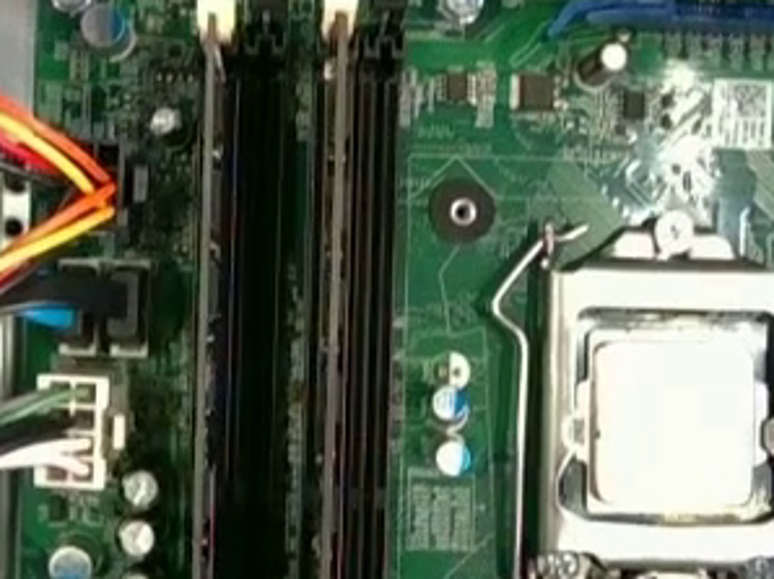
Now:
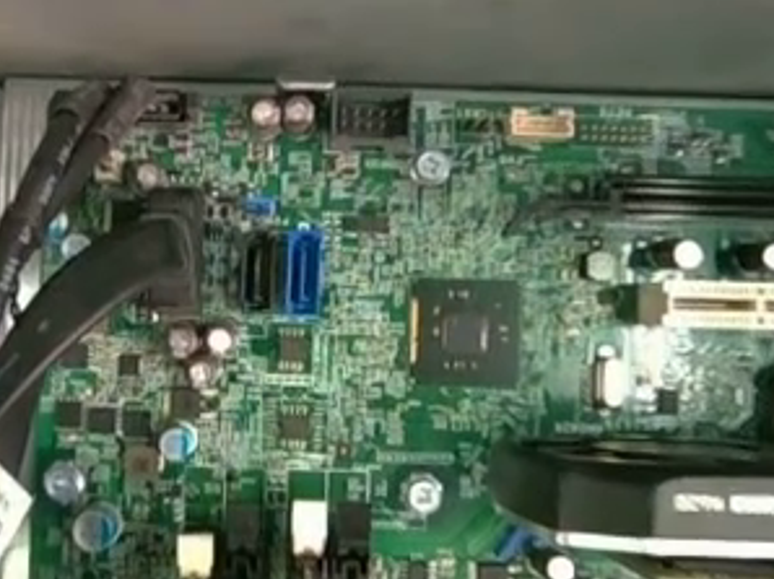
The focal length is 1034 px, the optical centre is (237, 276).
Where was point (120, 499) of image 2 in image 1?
[133, 12]
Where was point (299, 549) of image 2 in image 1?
[330, 16]
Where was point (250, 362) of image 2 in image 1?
out of view
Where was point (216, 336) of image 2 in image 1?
out of view
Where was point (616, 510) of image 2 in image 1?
out of view
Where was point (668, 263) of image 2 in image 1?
out of view
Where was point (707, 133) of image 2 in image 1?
out of view
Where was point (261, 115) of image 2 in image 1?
out of view
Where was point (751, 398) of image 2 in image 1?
out of view
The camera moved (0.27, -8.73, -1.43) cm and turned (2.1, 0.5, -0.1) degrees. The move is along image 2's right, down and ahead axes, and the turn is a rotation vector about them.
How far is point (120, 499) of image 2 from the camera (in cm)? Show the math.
In image 1: (133, 12)
Lens distortion: small
With the camera's turn undone = (133, 12) rotated by (-2.1, -0.5, 0.1) degrees = (125, 52)
Parallax in y = 52 - 499 = -447 px
Pixels from centre = 52 - 276 = -224 px
Depth = (focal length * move down - pixels from centre * move ahead) / parallax = (1034 * (-8.73) - (-224) * (-1.43)) / (-447) = (-9026.82 - 320.32) / (-447) = -9347.14 / (-447) = 20.9 cm
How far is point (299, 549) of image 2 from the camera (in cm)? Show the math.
In image 1: (330, 16)
Lens distortion: small
With the camera's turn undone = (330, 16) rotated by (-2.1, -0.5, 0.1) degrees = (321, 56)
Parallax in y = 56 - 549 = -493 px
Pixels from centre = 56 - 276 = -220 px
Depth = (focal length * move down - pixels from centre * move ahead) / parallax = (1034 * (-8.73) - (-220) * (-1.43)) / (-493) = (-9026.82 - 314.6) / (-493) = -9341.42 / (-493) = 18.9 cm
